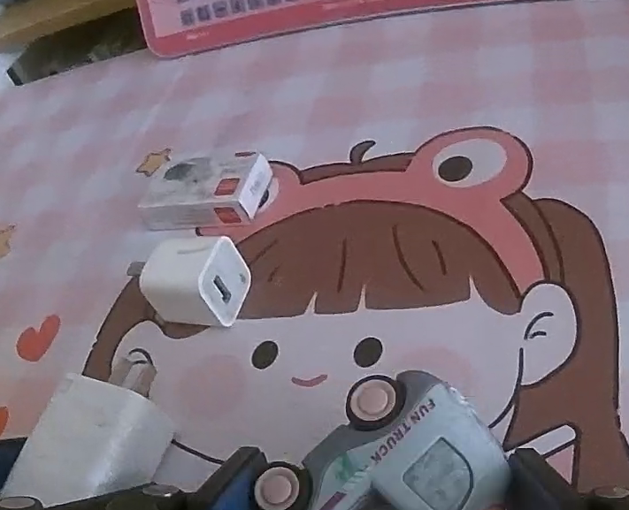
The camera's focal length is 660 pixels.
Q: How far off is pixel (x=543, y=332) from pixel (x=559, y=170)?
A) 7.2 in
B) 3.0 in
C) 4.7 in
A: B
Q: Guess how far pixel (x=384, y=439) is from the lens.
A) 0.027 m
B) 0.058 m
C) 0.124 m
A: C
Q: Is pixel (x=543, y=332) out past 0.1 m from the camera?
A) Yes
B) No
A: A
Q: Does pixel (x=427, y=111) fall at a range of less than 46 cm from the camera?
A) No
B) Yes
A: B
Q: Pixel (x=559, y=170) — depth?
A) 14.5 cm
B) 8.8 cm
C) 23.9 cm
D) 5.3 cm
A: C
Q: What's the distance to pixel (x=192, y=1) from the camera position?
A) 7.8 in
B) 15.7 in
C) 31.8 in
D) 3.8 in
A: B
